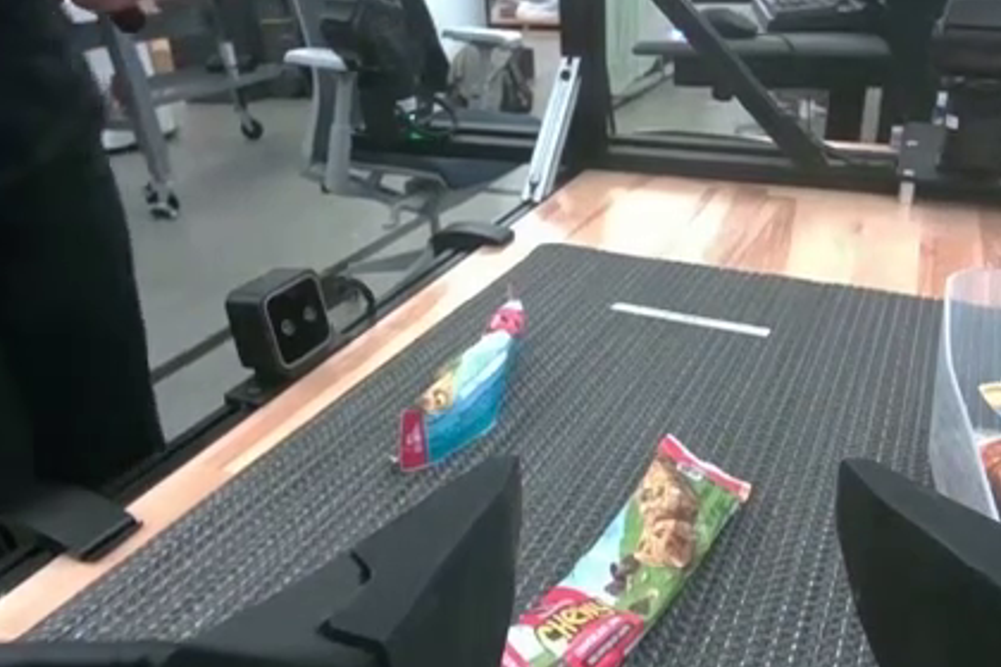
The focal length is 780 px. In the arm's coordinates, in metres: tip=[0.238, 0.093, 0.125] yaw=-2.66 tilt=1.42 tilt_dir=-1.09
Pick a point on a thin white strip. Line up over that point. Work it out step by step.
Thin white strip: at (618, 308)
Going straight down, the gripper lands: below the image
Gap right in the image ≈ -0.003 m
Gap up in the image ≈ 0.367 m
Image right, in the arm's axes = (cos(yaw), sin(yaw)) = (cos(-2.66), sin(-2.66)) = (-0.886, -0.463)
Image up, in the arm's axes = (-sin(yaw), cos(yaw)) = (0.463, -0.886)
Move = gap right × image right + gap up × image up = -0.003 × (-0.886, -0.463) + 0.367 × (0.463, -0.886) = (0.173, -0.324) m
Target = tip + move = (0.238, 0.093) + (0.173, -0.324) = (0.411, -0.231) m
Distance to move = √(0.173² + (-0.324)²) = 0.367 m
Lined up before moving (within 0.02 m)? 0.367 ≥ 0.02, so no
